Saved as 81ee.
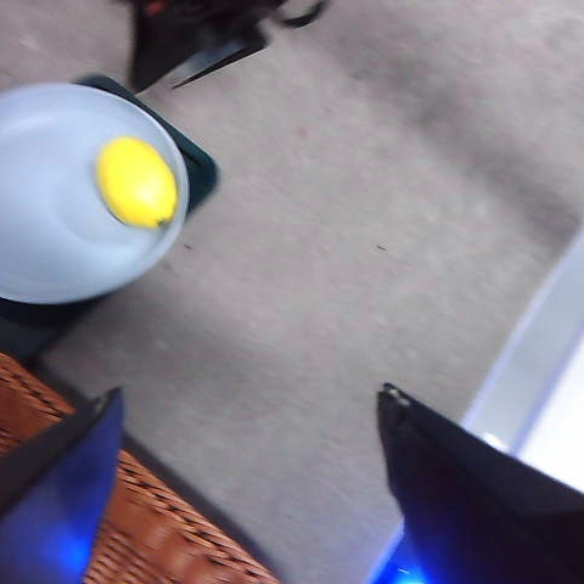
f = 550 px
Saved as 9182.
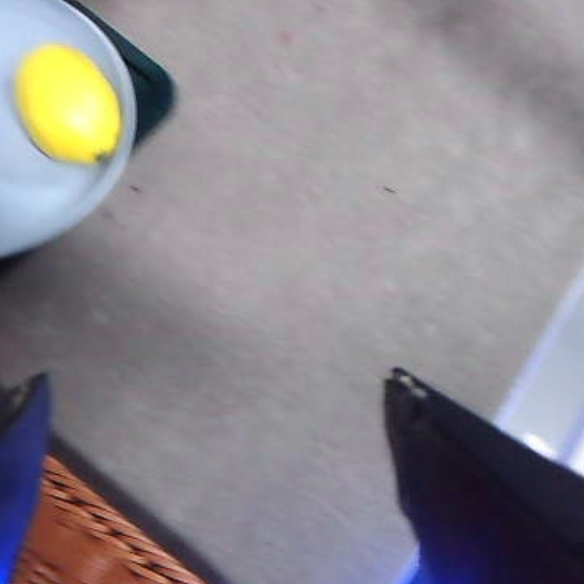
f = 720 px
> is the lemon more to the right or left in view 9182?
left
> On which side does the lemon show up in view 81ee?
left
